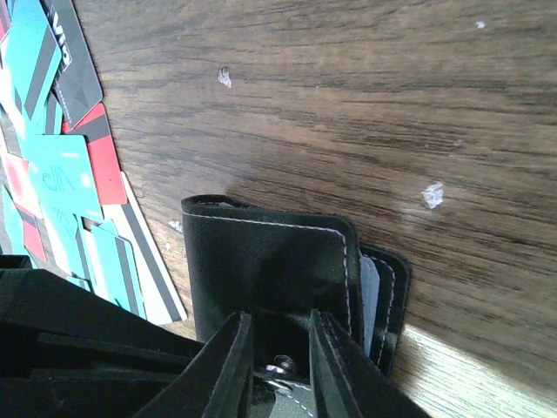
The distance from the camera to point (316,186) is 10.2 centimetres.
In camera coordinates, point (60,234) has a depth of 27.9 centimetres.
In the comparison between point (488,86) and point (383,363), the closer to the camera is point (488,86).
Seen from the camera, point (525,51) lies at a depth of 6.3 centimetres.
